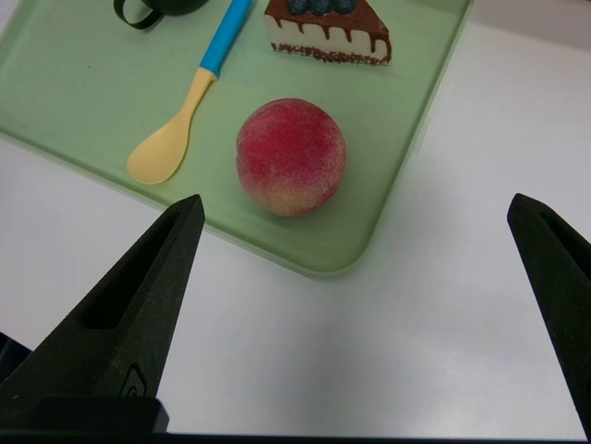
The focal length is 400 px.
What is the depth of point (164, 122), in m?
0.327
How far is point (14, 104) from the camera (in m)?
0.355
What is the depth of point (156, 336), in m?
0.088
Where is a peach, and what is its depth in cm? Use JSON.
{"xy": [290, 161], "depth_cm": 23.2}
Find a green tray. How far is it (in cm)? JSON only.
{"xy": [83, 82], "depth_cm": 34.8}
